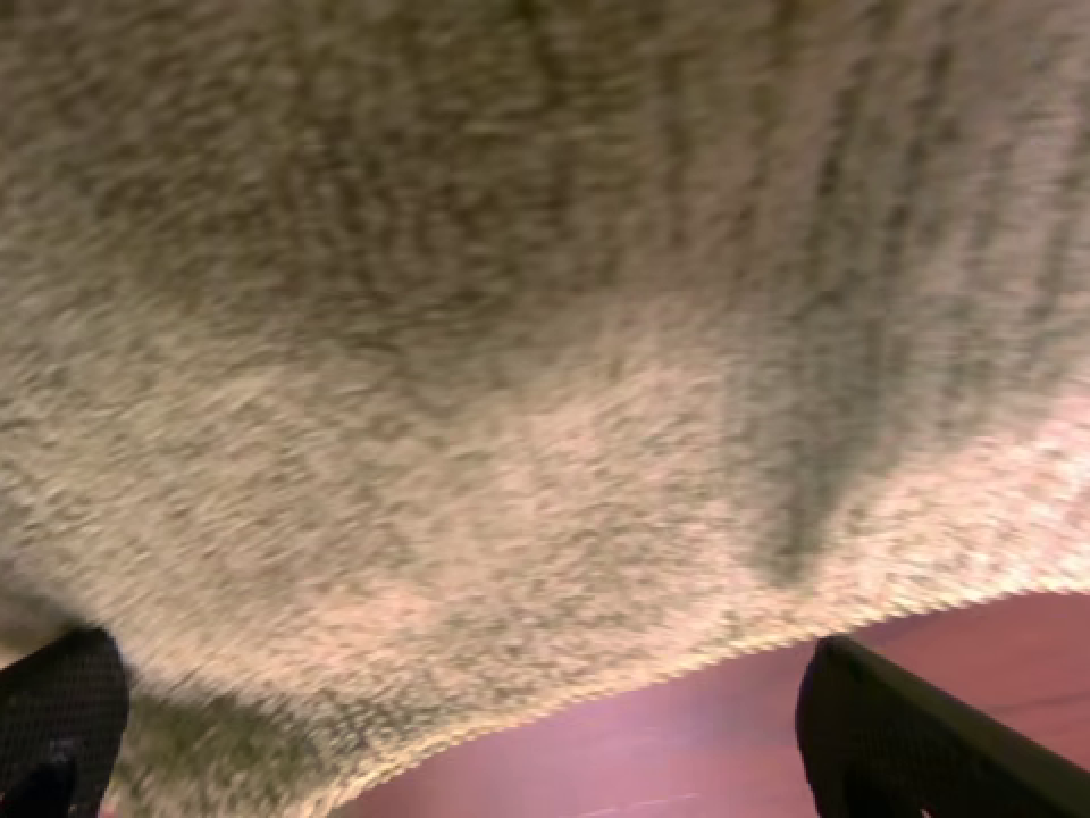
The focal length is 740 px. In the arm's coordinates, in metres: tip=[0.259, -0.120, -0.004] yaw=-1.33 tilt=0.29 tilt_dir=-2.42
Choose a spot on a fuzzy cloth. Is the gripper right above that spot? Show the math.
Fuzzy cloth: at (473, 355)
Where the gripper would land: (438, 606)
Offset right in the image ≈ 0.003 m
Offset up in the image ≈ 0.043 m
Image right, in the arm's axes = (cos(yaw), sin(yaw)) = (cos(-1.33), sin(-1.33)) = (0.238, -0.971)
Image up, in the arm's axes = (-sin(yaw), cos(yaw)) = (0.971, 0.238)
Move = offset right * image right + offset up * image up = 0.003 * (0.238, -0.971) + 0.043 * (0.971, 0.238) = (0.042, 0.007) m
Target = tip + move = (0.259, -0.120) + (0.042, 0.007) = (0.301, -0.113) m
Length of the move = sqrt(0.042^2 + 0.007^2) = 0.043 m
Lined up (within 0.02 m)? 0.043 >= 0.02, so no
